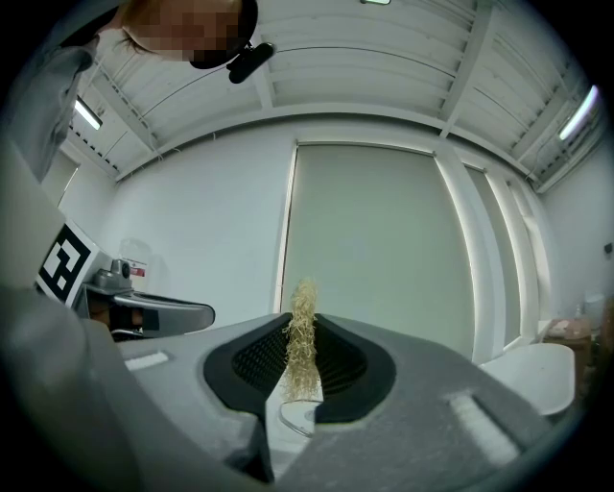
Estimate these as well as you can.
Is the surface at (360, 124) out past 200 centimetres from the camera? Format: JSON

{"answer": false}

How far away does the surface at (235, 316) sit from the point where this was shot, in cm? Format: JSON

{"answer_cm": 70.0}

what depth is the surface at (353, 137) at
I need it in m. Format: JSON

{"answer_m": 1.223}

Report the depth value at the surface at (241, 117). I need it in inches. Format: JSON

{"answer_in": 45.6}

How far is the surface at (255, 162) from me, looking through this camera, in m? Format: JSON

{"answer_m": 1.099}

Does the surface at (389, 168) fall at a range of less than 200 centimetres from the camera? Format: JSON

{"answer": true}

